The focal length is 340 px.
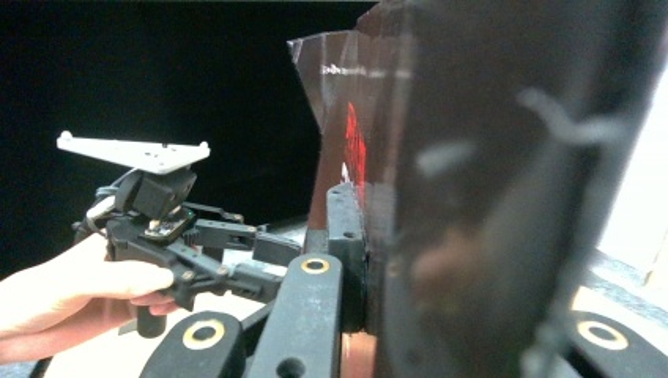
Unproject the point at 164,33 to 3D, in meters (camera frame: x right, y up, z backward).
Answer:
(-0.519, 0.478, -1.050)

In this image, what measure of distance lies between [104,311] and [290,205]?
1301mm

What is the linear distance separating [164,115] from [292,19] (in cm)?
55.5

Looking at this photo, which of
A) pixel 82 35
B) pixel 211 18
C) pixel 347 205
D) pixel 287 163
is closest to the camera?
pixel 347 205

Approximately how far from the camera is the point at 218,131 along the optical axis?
4.136 feet

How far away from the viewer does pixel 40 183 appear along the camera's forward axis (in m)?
1.06

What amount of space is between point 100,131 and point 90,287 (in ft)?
3.52

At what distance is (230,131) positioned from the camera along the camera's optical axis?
4.207ft

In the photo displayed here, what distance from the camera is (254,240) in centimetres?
29.1

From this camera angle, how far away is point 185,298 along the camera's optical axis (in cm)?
22.6

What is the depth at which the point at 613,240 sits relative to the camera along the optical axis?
51.34 inches

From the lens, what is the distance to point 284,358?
0.05m

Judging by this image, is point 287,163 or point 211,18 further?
point 287,163

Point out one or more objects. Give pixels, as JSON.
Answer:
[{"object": "cover", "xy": [504, 181]}]

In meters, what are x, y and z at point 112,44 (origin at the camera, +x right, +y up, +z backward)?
(-0.648, 0.424, -1.000)

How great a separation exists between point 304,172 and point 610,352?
4.849 ft

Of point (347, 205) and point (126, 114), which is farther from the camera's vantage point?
point (126, 114)

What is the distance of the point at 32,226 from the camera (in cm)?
109.5
